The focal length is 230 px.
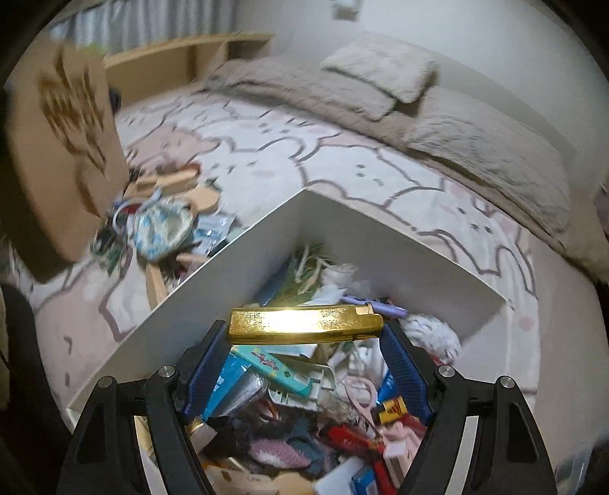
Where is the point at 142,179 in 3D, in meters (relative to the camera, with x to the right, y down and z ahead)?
(-0.339, -0.170, 0.376)

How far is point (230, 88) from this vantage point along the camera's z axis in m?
0.776

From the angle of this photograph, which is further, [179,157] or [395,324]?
[179,157]

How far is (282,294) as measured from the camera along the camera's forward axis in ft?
0.873

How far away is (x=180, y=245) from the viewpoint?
28.3cm

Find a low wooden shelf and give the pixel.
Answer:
(183, 53)

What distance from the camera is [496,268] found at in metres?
0.371

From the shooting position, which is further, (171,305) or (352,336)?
(171,305)

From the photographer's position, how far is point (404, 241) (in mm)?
225

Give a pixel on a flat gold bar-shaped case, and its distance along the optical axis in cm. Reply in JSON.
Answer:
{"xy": [305, 322], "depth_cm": 11.5}

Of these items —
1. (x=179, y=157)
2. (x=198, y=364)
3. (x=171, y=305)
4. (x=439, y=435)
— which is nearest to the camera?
(x=439, y=435)

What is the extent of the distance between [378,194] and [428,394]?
45.0 cm

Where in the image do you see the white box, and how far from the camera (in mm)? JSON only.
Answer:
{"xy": [343, 236], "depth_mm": 264}

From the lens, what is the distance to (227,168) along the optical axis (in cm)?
46.3

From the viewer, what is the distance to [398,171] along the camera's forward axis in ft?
1.781

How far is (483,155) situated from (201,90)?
1.202 metres

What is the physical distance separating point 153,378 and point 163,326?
98 mm

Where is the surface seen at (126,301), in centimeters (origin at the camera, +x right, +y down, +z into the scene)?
(-24.5, 5.3, 24.7)

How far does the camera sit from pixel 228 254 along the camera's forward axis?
7.36 inches

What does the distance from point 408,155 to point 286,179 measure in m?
0.435
